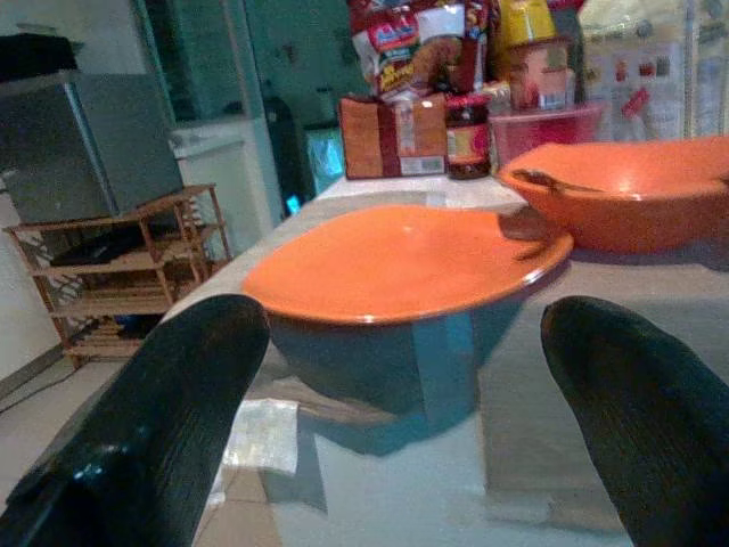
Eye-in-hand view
> I wonder if the surface at (393, 192) is further away from the camera than the surface at (245, 329). Write 1 for yes and 0 for no.
1
> Could you estimate how far the surface at (457, 527) is from the camera? Give it in cm. Roughly is fine. Number only.
38
> How far is the surface at (408, 377) from me, looking through this camera? Give it in cm. Roughly is fine. Number only.
31
> Distance between the surface at (457, 527) and the surface at (396, 321) please
Give it in cm. Roughly is fine. Number only.
24
> distance from camera to the surface at (220, 316)? Give it in cm. Roughly is fine. Number only.
8
> What's the z-distance of the surface at (396, 321) from the camera? Give it in cm. Roughly is fine. Number only.
25
